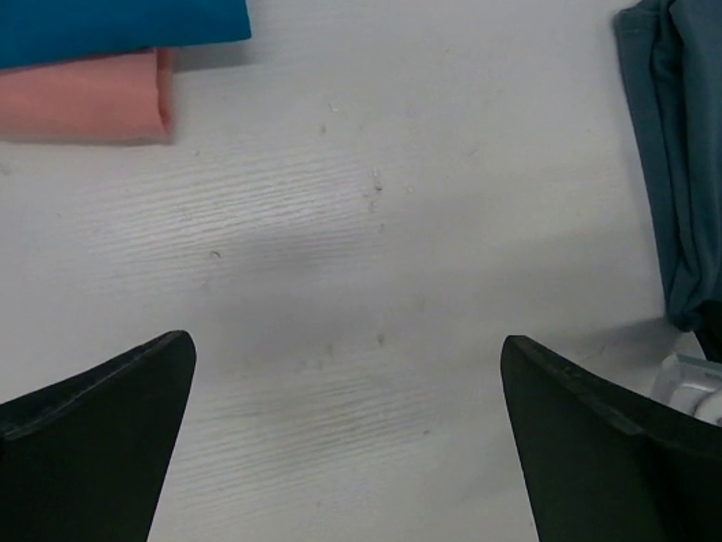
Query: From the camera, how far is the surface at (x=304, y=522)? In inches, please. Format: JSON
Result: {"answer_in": 12.0}
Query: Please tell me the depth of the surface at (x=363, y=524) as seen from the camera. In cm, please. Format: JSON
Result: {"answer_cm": 31.1}
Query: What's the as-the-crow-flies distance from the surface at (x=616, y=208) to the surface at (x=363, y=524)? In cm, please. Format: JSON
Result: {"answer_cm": 24.6}
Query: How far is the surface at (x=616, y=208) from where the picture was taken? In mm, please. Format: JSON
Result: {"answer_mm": 329}
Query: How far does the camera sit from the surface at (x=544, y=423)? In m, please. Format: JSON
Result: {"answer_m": 0.113}
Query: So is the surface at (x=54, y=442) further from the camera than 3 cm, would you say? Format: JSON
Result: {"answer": true}
